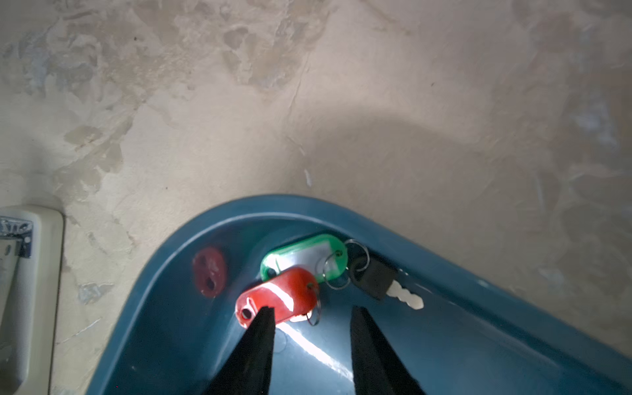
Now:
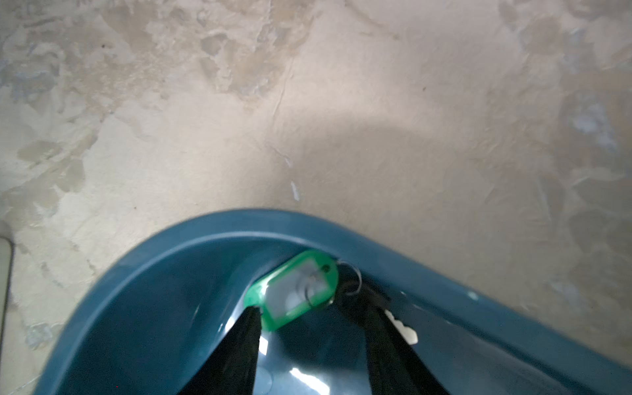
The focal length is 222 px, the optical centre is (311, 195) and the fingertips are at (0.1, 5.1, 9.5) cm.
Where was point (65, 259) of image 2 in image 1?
[109, 230]
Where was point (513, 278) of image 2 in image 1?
[504, 263]
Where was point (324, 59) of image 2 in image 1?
[338, 54]
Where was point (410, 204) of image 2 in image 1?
[413, 193]
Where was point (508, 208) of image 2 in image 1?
[505, 200]
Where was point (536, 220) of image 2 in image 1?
[530, 211]
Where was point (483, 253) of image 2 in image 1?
[478, 240]
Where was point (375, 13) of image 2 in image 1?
[389, 8]
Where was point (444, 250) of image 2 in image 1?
[442, 236]
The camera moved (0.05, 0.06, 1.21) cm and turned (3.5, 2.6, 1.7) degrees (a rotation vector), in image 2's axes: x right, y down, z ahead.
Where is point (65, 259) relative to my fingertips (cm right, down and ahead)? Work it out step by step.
Match in image 1: (109, 230)
Lens distortion: small
With the camera's turn undone = (109, 230) rotated by (-3.5, -2.6, -1.7) degrees = (88, 252)
Shift in x = 88 − 65 = 23 px
Pixels from centre = 88 − 311 = -223 px
Depth = (focal length × move right − pixels from centre × move ahead) / shift = (222 × 0.05 − (-223) × 1.21) / 23 = (11.1 − (-269.83)) / 23 = 280.93 / 23 = 12.2 cm
Right of the camera ≈ -13.6 cm
Down from the camera ≈ 3.3 cm
From the fingertips = (right, down, depth) − fingertips = (-13.6, 3.3, 12.2) − (0.1, 5.1, 9.5) = (-13.7, -1.8, 2.7) cm
If I closed now, would that point be between the fingertips? no
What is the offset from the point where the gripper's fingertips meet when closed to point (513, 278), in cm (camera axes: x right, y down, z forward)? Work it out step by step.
Match in image 1: (504, 263)
Lens distortion: small
With the camera's turn undone = (504, 263) rotated by (-3.5, -2.6, -1.7) degrees = (493, 270)
Shift in x = 493 − 513 = -20 px
Pixels from centre = 493 − 311 = 182 px
Depth = (focal length × move right − pixels from centre × move ahead) / shift = (222 × 0.05 − 182 × 1.21) / (-20) = (11.1 − 220.22) / (-20) = -209.12 / (-20) = 10.5 cm
Right of the camera ≈ 9.6 cm
Down from the camera ≈ 3.6 cm
From the fingertips = (right, down, depth) − fingertips = (9.6, 3.6, 10.5) − (0.1, 5.1, 9.5) = (9.5, -1.5, 1.0) cm
If I closed now, would that point be between the fingertips? no
